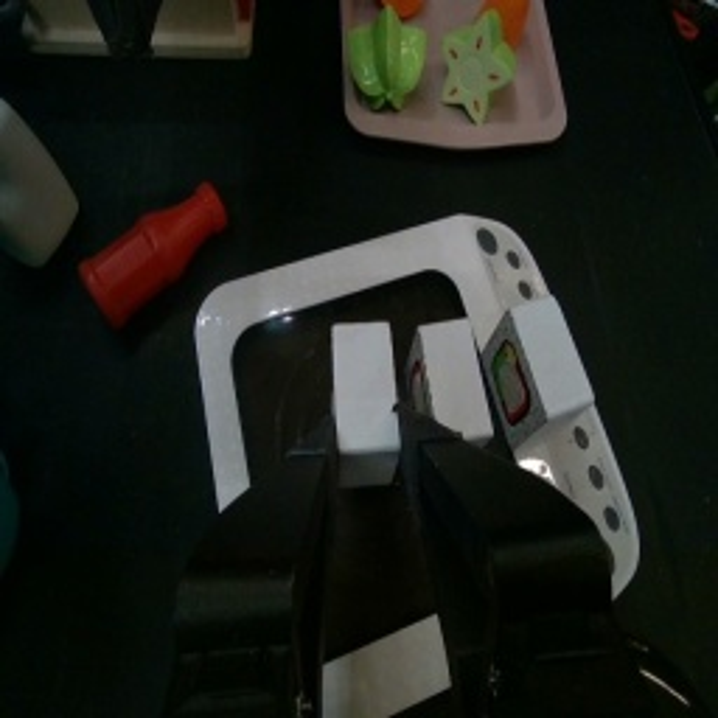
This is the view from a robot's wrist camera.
Tell me the distance from the viewpoint to pixel x=562, y=565. Roughly is fine.
Answer: 7 cm
Let me check the distance from pixel x=562, y=565 to pixel x=234, y=654. Roughly is fine.
Answer: 5 cm
Estimate the distance from the camera to pixel x=528, y=624. Roughly is fine.
Answer: 7 cm
How far is pixel x=234, y=654 from me, looking through this camera? Roughly is fine.
Answer: 7 cm
